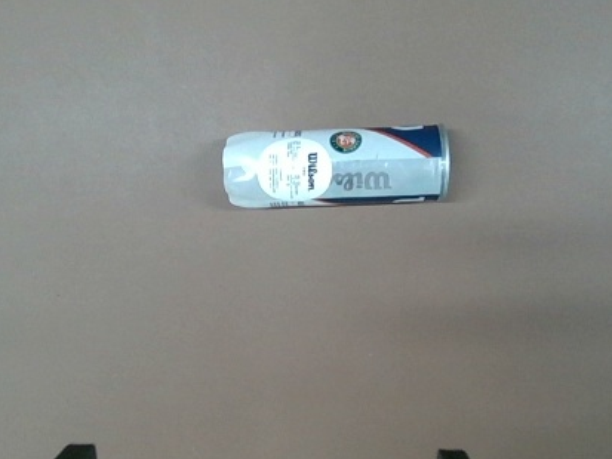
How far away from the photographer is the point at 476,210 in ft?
1.997

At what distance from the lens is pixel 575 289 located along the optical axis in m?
0.612

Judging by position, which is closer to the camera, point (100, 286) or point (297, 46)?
point (297, 46)

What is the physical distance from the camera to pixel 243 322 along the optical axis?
2.083 feet

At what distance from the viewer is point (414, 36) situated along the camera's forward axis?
23.35 inches

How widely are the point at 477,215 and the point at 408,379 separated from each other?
19.6 cm

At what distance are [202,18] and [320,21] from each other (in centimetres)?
12.2

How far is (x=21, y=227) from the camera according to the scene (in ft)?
2.089

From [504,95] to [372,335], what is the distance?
0.287 metres

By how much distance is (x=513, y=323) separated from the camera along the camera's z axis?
0.619 m

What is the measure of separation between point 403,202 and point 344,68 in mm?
151

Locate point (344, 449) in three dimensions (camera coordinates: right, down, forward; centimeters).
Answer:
(4.4, 25.3, 64.6)

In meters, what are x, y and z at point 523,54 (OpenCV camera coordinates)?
(0.220, -0.176, 0.589)

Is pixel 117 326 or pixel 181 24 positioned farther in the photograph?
pixel 117 326

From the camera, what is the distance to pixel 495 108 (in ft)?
1.956

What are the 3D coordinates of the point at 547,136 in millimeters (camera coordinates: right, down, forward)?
(249, -95, 596)

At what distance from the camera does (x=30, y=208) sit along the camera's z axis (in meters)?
0.634

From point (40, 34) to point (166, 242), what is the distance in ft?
0.830

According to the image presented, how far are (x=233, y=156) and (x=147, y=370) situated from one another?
10.84 inches

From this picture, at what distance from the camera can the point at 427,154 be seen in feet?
1.755
